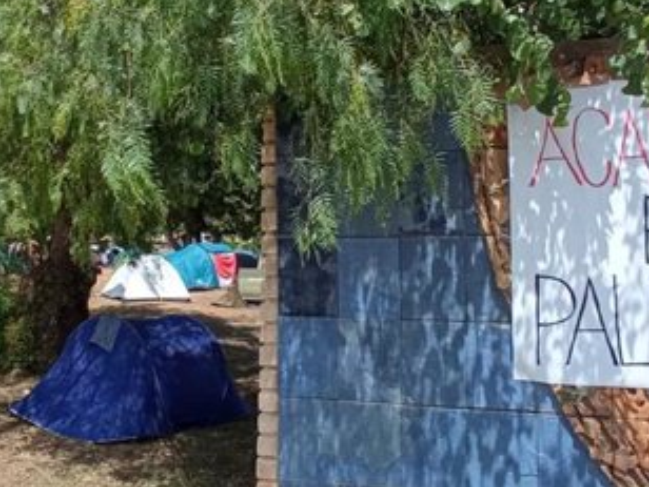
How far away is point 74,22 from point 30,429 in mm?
4127

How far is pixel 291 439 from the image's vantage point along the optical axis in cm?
405

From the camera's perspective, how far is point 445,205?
12.6 ft

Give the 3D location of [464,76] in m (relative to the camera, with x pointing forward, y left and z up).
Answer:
(3.37, -0.51, 0.61)

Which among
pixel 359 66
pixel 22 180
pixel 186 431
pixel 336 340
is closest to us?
pixel 359 66

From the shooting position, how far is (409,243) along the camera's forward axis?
12.8ft

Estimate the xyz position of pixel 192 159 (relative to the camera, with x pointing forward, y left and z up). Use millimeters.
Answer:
(5558, 807, 517)

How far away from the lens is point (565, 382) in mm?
3721

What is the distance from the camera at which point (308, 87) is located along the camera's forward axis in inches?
130

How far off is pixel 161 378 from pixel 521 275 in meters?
4.13

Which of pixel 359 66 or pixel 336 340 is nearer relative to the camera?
pixel 359 66

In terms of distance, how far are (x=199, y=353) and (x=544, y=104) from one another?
4.80m

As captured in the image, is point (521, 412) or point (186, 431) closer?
point (521, 412)

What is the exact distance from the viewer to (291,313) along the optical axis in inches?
159

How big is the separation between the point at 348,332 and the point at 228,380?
4085 mm

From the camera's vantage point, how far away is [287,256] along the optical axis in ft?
13.3

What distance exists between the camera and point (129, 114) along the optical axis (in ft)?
11.6

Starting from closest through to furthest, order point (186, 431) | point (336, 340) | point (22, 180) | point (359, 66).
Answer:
point (359, 66), point (336, 340), point (22, 180), point (186, 431)

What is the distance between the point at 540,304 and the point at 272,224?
1.16m

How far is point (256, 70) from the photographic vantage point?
10.0ft

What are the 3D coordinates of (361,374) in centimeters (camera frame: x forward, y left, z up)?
(395, -15, -55)

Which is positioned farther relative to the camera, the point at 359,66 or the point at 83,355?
the point at 83,355

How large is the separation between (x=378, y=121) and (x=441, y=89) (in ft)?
0.90
